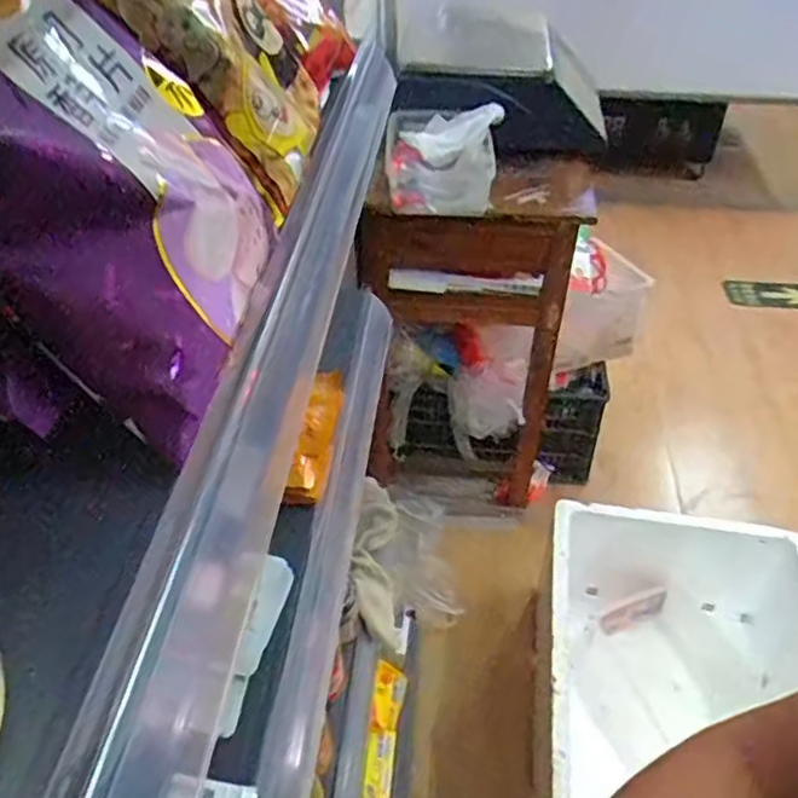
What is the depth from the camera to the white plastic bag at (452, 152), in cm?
121.8
